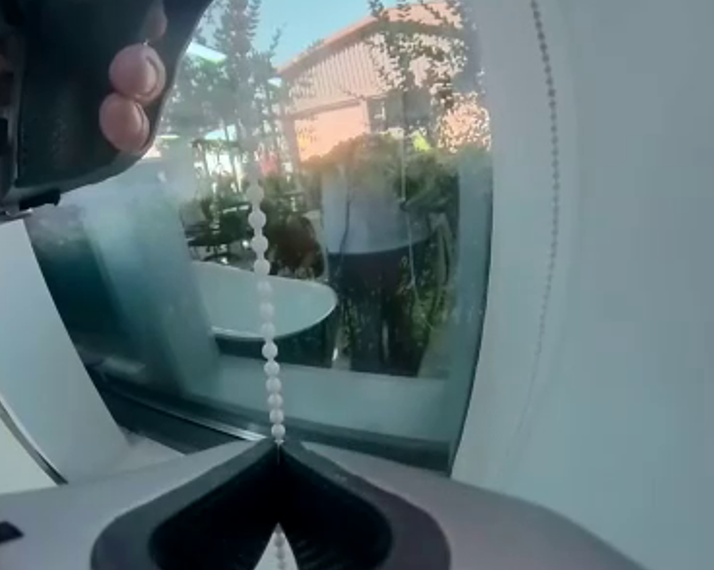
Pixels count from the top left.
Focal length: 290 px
Taking depth into account, the spot at (x=66, y=132) and the spot at (x=356, y=479) are 0.15 meters apart.
By my estimate, the spot at (x=28, y=161) is 0.06 meters from the camera.
The camera is separated from the spot at (x=356, y=479) by 0.07 meters.
By my estimate, the spot at (x=94, y=136) is 0.07 meters from the camera.
From the lens, the spot at (x=55, y=136) is about 0.06 meters away.
By my estimate, the spot at (x=66, y=132) is 0.06 meters from the camera.
